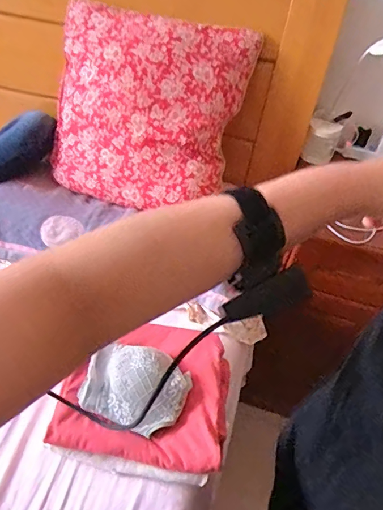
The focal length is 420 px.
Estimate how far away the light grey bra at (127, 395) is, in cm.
70.2
